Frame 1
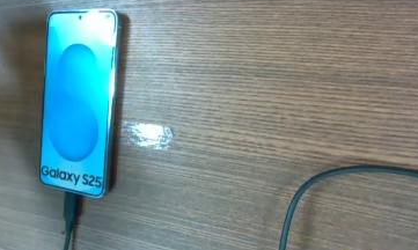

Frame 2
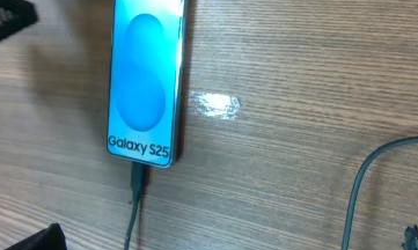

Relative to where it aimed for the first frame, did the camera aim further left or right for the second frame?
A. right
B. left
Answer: B
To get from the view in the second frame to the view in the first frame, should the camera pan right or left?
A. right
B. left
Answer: A
